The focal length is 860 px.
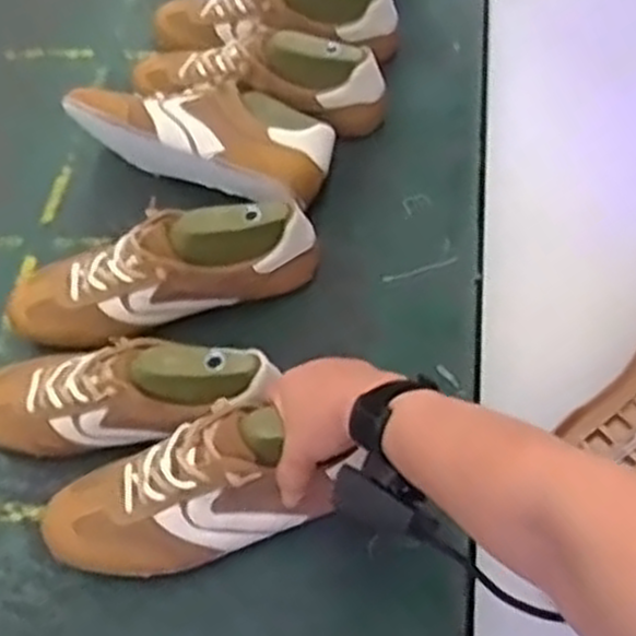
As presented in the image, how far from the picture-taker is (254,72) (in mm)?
873

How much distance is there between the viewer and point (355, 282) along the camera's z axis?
81.6 centimetres

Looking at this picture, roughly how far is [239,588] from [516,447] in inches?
12.69

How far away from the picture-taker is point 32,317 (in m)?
0.802

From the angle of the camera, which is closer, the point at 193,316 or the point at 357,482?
the point at 357,482

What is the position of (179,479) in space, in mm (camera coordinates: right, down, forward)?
(-100, 119, 646)

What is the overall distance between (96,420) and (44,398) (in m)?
0.048

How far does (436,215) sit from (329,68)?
7.28 inches

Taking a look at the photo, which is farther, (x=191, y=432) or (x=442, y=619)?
(x=191, y=432)

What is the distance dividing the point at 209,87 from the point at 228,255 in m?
0.210

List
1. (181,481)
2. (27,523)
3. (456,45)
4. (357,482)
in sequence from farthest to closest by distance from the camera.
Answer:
(456,45) > (27,523) > (181,481) > (357,482)

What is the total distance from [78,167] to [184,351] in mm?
328

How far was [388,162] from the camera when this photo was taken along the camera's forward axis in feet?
2.914

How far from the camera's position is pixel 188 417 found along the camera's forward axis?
690 millimetres

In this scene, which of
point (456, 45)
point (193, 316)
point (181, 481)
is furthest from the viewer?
point (456, 45)

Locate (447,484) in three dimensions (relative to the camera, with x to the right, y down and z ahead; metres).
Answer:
(0.071, 0.091, 0.464)

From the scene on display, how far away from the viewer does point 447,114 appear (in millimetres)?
908

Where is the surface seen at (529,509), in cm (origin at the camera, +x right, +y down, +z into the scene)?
(10.0, 9.1, 39.9)

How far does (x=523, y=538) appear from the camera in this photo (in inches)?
15.87

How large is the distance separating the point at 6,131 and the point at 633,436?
2.397ft

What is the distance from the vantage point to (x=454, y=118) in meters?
0.899

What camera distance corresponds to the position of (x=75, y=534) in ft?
2.185

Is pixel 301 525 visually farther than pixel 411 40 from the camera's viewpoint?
No
